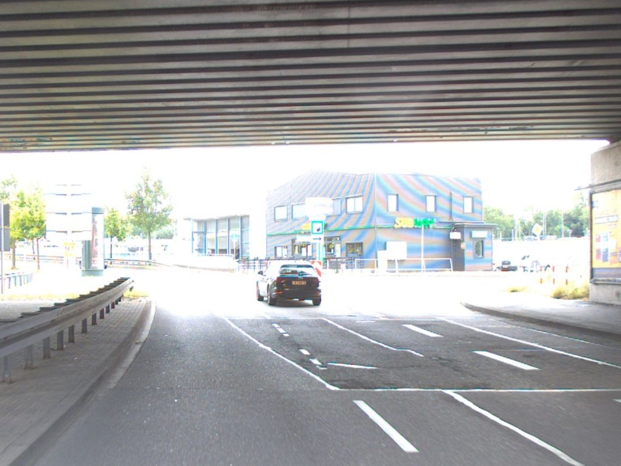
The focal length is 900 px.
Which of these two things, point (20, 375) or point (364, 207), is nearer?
point (20, 375)

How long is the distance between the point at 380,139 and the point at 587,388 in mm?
17708

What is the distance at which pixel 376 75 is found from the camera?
63.8ft

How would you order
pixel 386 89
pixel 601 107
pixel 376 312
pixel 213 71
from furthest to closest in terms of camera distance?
pixel 376 312, pixel 601 107, pixel 386 89, pixel 213 71

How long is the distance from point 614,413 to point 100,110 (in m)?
16.1

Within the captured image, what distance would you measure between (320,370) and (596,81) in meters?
10.4

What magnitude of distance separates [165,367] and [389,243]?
5692 cm

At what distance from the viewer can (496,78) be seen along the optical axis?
19.5 metres

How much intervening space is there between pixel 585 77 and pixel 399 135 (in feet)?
28.2

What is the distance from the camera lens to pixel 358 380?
12400mm

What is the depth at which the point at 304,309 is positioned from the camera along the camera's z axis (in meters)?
27.9

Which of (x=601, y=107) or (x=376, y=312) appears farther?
(x=376, y=312)

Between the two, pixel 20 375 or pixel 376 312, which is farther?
pixel 376 312

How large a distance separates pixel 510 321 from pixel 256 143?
1009 cm

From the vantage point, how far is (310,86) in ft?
67.1

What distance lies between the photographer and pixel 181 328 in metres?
20.8

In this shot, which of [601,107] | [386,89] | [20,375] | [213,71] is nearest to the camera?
[20,375]

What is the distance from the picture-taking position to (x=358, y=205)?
71.4 metres

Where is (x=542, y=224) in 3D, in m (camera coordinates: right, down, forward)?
(10.21, -0.32, 40.76)

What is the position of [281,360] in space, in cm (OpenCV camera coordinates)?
(-47, 198, 1461)

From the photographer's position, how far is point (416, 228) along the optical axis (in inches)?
2807

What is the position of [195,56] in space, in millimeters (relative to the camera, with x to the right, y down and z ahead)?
(-2235, -3263, 17505)

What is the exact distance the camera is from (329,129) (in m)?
26.6
